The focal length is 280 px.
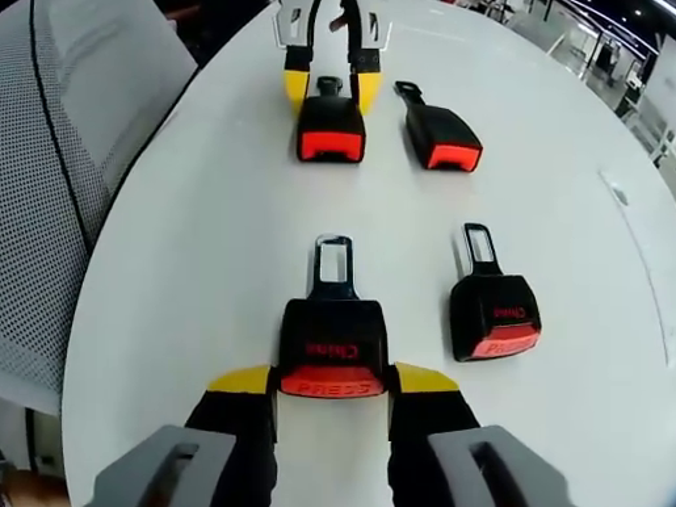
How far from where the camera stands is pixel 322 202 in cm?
18.2

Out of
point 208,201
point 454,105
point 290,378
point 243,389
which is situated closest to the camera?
point 243,389

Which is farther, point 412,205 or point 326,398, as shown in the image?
point 412,205

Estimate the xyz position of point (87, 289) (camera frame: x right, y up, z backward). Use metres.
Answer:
(-0.171, -0.026, -0.133)

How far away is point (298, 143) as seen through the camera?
0.190m

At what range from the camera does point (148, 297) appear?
13.7 centimetres

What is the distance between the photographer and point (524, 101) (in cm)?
33.1

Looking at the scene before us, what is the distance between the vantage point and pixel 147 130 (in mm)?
229

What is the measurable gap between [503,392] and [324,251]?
0.445 feet

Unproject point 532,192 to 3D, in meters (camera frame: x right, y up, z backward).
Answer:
(0.184, 0.056, -0.212)

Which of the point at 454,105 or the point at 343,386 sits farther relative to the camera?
the point at 454,105

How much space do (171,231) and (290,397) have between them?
0.129 meters

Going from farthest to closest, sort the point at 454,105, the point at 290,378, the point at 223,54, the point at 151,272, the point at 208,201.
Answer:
the point at 223,54 > the point at 454,105 > the point at 208,201 > the point at 151,272 > the point at 290,378

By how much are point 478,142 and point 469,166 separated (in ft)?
0.071

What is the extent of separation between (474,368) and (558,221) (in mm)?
171

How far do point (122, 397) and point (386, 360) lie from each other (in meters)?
0.143

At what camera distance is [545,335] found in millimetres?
142

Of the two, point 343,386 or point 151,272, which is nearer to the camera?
point 343,386

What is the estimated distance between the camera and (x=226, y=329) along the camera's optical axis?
0.134m

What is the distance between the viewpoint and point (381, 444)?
0.110 metres

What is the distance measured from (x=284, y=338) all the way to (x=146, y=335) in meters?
0.085

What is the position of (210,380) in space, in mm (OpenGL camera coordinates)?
(-63, -64, -119)

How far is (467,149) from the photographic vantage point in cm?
19.0
